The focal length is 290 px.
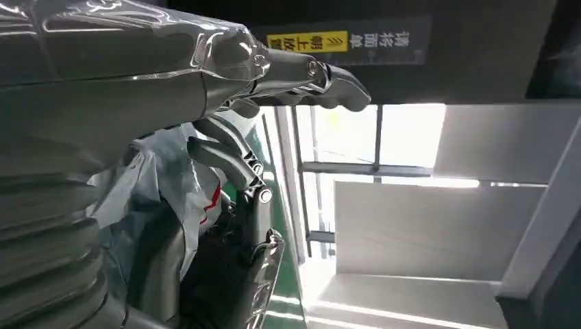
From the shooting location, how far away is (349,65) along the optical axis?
347mm

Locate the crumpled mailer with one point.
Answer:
(164, 178)
